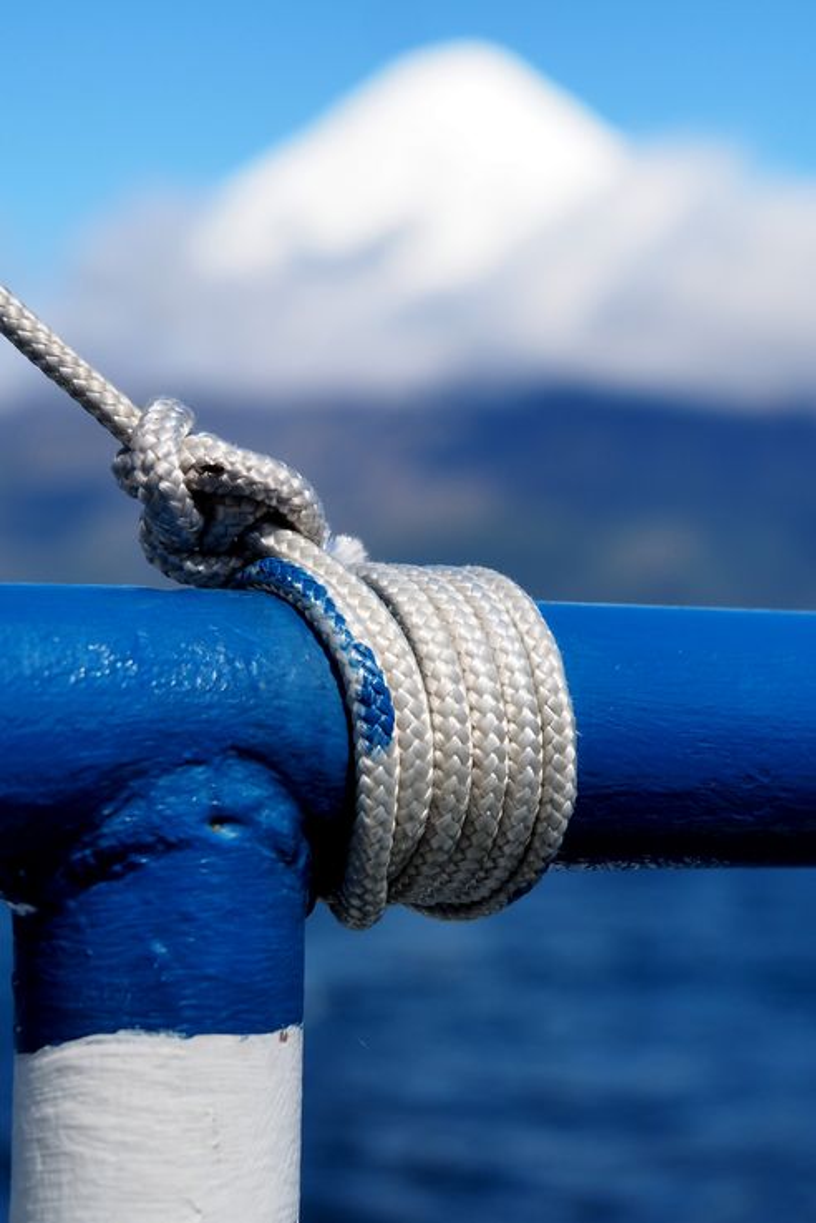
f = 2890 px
Work out how far the rope knot located at 208,496 is from the camera's viewpoint. Roughly is fine. Answer in a sentence. Relative to the camera, the rope knot located at 208,496 sits at a depth of 479 millimeters.
Length of the straight line joining the point at 301,803 and the rope knot located at 208,496? Roughly is fine. Answer in a sentence. The real-world distance between the point at 301,803 and the rope knot located at 208,496 is approximately 65 millimeters.
Estimate depth: the point at 480,820. Roughly is fine. Answer in a sentence. Seen from the camera, the point at 480,820 lies at a depth of 449 millimeters.
Distance of the point at 219,888 relative to the point at 480,820? Roughly is fine. Answer in a sentence. The distance from the point at 480,820 to the point at 219,888 is 46 millimeters.
the depth at the point at 219,888? Roughly is fine. Tell me briefly. The depth of the point at 219,888 is 426 millimeters.
Along the viewing direction, how far away is the point at 301,803? Roughly is fine. Answer in a sentence. The point at 301,803 appears at a camera distance of 438 millimeters.
